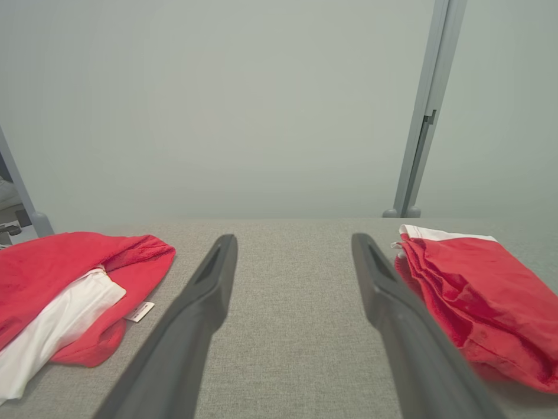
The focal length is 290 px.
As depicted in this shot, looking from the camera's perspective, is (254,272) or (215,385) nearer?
(215,385)

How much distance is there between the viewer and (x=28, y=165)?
2.429ft

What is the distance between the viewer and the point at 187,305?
2.92 inches

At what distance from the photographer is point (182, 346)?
65 millimetres

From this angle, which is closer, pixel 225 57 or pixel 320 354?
pixel 320 354

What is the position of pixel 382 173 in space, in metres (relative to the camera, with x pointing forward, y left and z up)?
(0.746, -0.275, 0.094)

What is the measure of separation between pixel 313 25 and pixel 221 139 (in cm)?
31.7

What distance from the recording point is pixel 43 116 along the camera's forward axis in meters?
0.687

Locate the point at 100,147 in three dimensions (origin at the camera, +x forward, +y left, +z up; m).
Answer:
(0.721, 0.421, 0.147)

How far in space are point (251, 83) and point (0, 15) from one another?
512 mm

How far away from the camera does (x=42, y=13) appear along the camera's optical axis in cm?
59.3

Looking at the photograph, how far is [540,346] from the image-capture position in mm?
193

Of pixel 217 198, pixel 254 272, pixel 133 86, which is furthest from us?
pixel 217 198

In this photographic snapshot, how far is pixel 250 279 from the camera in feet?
1.123

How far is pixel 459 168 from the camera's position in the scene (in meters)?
0.744

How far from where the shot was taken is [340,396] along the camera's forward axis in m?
0.218

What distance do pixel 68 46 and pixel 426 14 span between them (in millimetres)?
741

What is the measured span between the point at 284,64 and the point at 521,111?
591 mm

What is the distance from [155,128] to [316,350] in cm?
63.5

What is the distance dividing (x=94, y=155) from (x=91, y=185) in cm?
8.4

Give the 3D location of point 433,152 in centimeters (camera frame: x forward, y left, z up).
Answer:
(72.9, -40.3, 15.0)

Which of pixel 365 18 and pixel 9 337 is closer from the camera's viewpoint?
pixel 9 337

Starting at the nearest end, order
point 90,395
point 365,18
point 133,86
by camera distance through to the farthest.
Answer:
point 90,395 → point 365,18 → point 133,86
